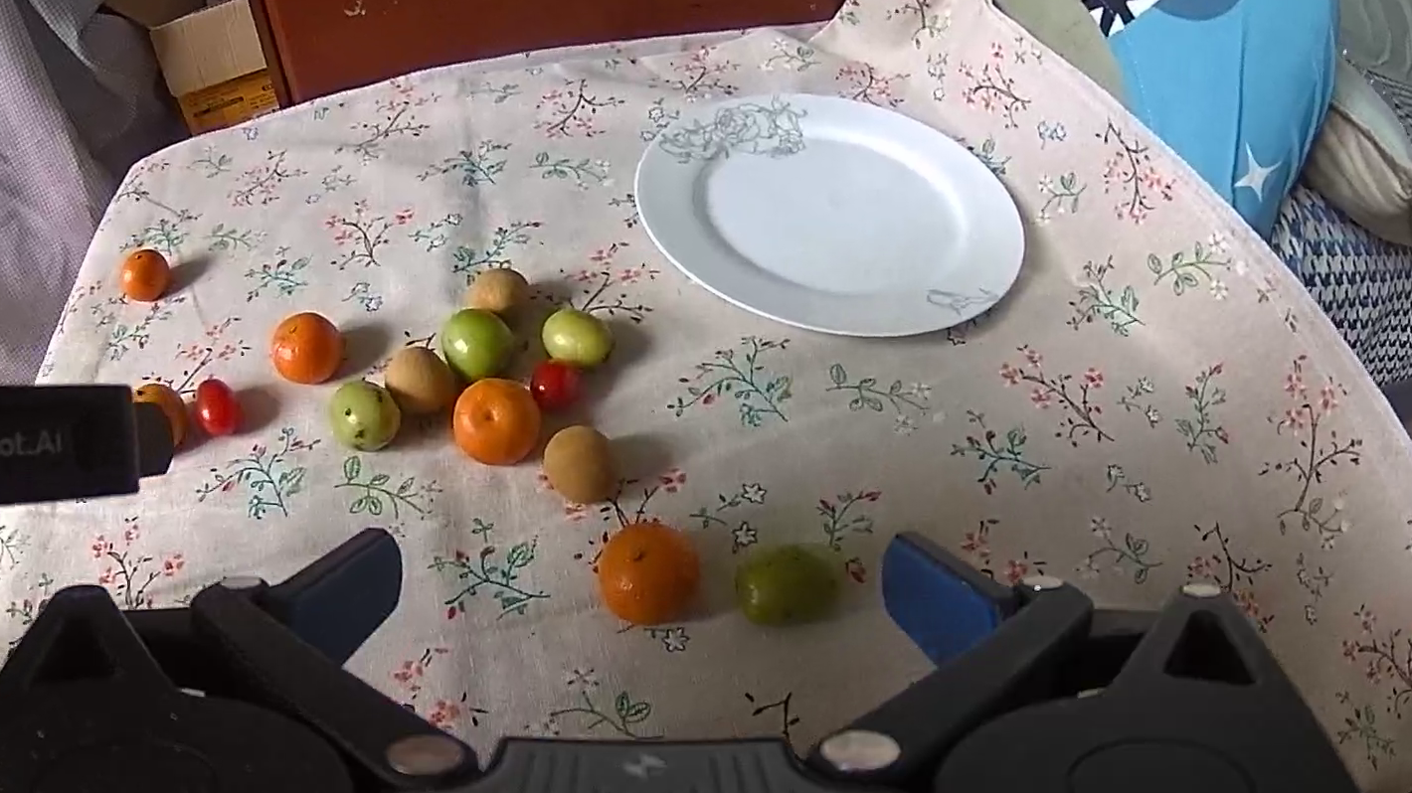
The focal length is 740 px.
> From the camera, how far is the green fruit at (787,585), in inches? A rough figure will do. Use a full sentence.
The z-distance from the camera to the green fruit at (787,585) is 9 inches.
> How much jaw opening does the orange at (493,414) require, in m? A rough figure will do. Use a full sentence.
The true width of the orange at (493,414) is 0.03 meters.
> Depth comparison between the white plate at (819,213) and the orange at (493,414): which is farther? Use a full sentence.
Given the white plate at (819,213) and the orange at (493,414), the farther one from the lens is the white plate.
